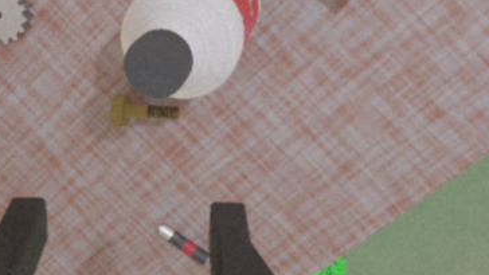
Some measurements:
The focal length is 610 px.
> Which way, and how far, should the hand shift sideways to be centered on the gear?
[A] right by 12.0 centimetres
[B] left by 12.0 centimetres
B
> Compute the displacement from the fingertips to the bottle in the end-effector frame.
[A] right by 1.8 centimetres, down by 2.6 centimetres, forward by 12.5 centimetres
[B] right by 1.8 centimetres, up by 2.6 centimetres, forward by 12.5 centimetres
B
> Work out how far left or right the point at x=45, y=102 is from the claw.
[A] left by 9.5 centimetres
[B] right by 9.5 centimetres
A
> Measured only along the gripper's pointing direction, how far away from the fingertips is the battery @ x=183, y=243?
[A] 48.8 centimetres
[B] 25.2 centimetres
B
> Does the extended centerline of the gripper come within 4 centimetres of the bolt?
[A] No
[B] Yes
A
